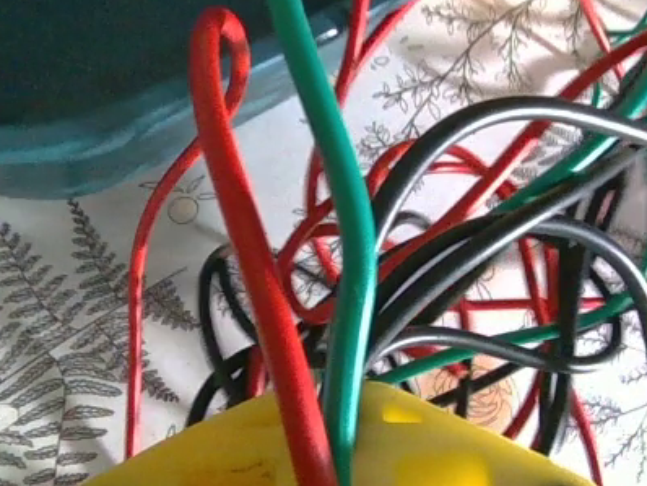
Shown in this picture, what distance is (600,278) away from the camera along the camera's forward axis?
20.0cm

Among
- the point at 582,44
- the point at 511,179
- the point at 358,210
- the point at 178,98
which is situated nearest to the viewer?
the point at 358,210

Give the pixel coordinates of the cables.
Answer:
[545,238]

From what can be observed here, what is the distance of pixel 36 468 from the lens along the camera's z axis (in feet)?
0.506

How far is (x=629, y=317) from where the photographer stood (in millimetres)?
204

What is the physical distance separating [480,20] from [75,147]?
16.2cm

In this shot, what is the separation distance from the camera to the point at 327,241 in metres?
0.182

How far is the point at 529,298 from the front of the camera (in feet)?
0.628

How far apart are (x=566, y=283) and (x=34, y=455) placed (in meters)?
0.131

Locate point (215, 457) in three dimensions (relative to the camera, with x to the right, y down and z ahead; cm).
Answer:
(-1.2, 2.4, 7.4)

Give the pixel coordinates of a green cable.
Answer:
(353, 238)

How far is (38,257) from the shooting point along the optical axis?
0.166m

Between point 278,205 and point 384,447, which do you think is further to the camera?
point 278,205

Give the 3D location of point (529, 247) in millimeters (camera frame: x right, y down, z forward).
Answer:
(60, 1, 187)

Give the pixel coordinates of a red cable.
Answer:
(260, 286)

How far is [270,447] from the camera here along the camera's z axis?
0.075 meters

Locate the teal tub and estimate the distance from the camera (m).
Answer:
(43, 145), 0.108 m

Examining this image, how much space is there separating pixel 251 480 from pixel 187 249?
110 millimetres

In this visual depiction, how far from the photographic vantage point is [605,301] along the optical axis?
19.6 centimetres

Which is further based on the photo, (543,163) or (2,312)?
(543,163)

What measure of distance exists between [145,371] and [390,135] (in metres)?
0.101
